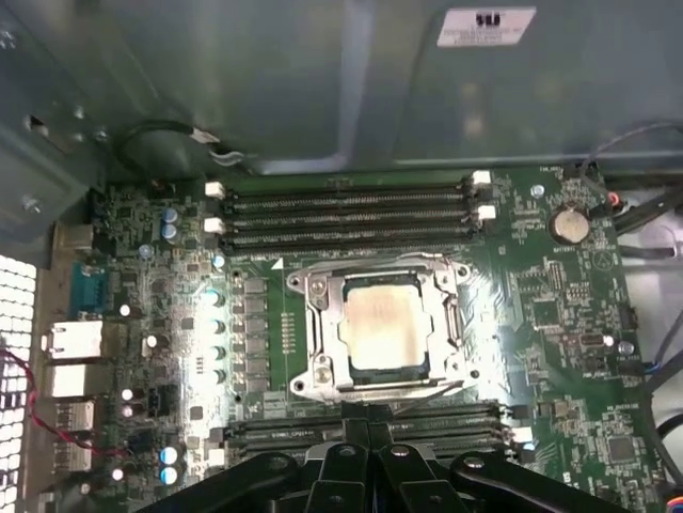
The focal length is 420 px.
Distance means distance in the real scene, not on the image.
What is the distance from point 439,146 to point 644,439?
19.3cm

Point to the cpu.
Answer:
(386,326)

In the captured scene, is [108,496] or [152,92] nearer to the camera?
[152,92]

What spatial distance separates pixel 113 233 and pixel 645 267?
32.2 cm

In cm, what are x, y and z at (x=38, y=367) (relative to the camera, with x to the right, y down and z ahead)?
(-13.8, 4.8, 19.0)

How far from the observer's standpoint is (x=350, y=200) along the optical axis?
0.25 m

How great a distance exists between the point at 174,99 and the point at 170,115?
0.040ft

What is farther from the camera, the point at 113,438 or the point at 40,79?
the point at 113,438

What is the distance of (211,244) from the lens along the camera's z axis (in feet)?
0.73

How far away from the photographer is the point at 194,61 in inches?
6.22

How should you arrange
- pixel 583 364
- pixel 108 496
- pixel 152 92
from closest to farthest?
pixel 152 92, pixel 108 496, pixel 583 364

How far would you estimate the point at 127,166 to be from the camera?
0.688 ft

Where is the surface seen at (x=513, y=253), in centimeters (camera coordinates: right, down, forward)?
(10.0, -0.5, 24.5)

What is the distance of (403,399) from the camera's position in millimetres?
223

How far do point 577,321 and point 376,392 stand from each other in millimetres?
122

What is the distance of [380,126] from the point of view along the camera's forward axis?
0.682 feet

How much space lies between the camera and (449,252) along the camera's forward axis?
0.24 meters

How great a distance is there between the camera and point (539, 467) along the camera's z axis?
22.1 centimetres
